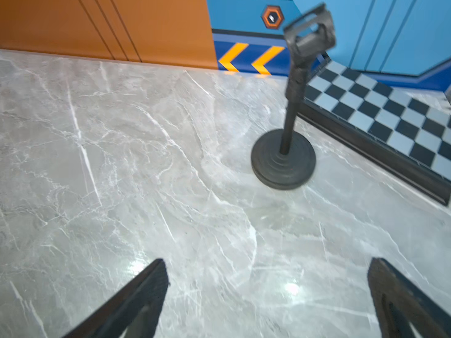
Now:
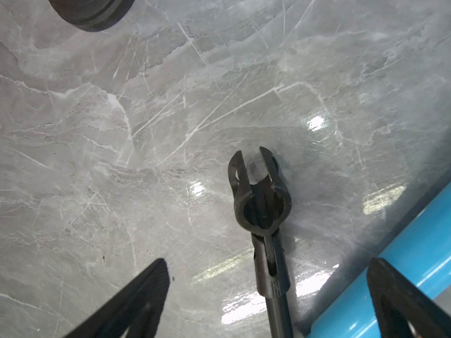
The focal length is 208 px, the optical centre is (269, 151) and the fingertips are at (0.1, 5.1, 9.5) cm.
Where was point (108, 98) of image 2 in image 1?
[249, 228]
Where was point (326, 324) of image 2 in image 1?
out of view
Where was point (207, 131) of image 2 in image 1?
[310, 309]
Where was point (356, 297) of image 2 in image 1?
out of view
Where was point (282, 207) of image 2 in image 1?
out of view
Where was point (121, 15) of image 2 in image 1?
[286, 189]
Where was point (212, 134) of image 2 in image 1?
[313, 315]
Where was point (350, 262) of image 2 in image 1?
out of view
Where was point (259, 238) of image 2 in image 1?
out of view
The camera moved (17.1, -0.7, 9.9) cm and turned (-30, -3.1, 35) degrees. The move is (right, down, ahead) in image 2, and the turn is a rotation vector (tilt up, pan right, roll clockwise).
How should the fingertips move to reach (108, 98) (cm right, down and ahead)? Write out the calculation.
Match in image 1: (249, 228)
Lens distortion: small
Without the rotation = (249, 228) rotated by (30, 3.1, -35) degrees = (274, 116)
Shift in x = 274 − 108 = 166 px
Pixels from centre = 274 − 269 = 5 px
Depth = (focal length × move right − pixels from centre × move ahead) / shift = (208 × 17.1 − 5 × 9.9) / 166 = (3556.8 − 49.5) / 166 = 3507.3 / 166 = 21.1 cm
Right of the camera ≈ -16.4 cm
Down from the camera ≈ -5.1 cm
From the fingertips = (right, down, depth) − fingertips = (-16.4, -5.1, 21.1) − (0.1, 5.1, 9.5) = (-16.5, -10.2, 11.6) cm
If I closed now, would that point be between the fingertips? no
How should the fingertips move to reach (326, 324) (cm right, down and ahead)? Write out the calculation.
Match in image 1: out of view, so can't triangulate
Estimated depth ≈ 14.5 cm
Right of the camera ≈ 4.0 cm
Down from the camera ≈ 11.3 cm
From the fingertips = (right, down, depth) − fingertips = (4.0, 11.3, 14.5) − (0.1, 5.1, 9.5) = (3.9, 6.2, 5.0) cm
If I closed now, would that point be between the fingertips? no
